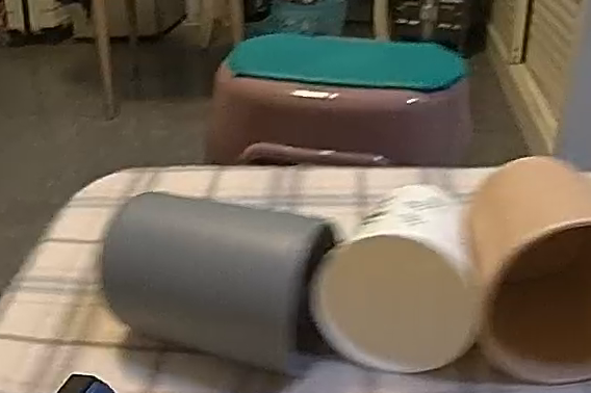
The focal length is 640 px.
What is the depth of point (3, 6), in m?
2.398
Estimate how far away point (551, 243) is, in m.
0.349
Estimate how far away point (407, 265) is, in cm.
27.0
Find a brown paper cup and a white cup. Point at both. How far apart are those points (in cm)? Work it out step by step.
Brown paper cup: pixel (572, 285), depth ≈ 33.6 cm
White cup: pixel (393, 298), depth ≈ 27.8 cm
Difference across the image ≈ 9.9 cm
Depth difference = 33.6 − 27.8 = 5.8 cm
Total distance = √(difference across the image² + depth difference²) = √(9.9² + 5.8²) = 11.5 cm
